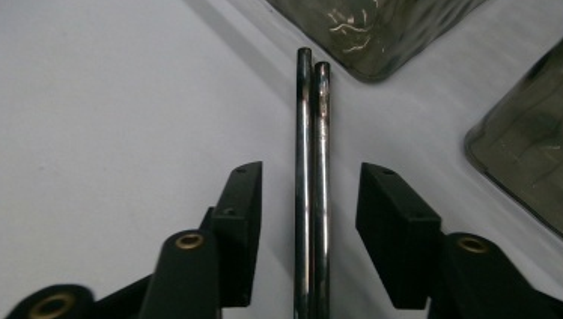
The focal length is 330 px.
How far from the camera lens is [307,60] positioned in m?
0.141

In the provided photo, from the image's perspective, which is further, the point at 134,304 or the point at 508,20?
the point at 508,20

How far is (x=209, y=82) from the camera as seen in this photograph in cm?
14.5

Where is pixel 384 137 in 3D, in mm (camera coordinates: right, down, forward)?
(41, -9, 131)

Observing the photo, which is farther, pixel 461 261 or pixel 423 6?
pixel 423 6

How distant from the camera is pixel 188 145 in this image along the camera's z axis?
132mm

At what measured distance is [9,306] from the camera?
0.109 metres

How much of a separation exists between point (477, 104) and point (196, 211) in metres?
0.122

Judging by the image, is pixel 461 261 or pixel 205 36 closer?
pixel 461 261

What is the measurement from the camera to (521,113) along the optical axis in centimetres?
9.8

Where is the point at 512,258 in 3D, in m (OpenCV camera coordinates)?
(0.080, 0.034, 0.112)

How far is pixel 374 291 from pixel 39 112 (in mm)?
156

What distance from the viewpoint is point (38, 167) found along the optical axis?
13.1 centimetres

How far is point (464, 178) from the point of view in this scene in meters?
0.124

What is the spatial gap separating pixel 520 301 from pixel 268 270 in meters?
0.072

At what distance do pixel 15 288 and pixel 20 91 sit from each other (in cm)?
8.9

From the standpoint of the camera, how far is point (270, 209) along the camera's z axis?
112 millimetres
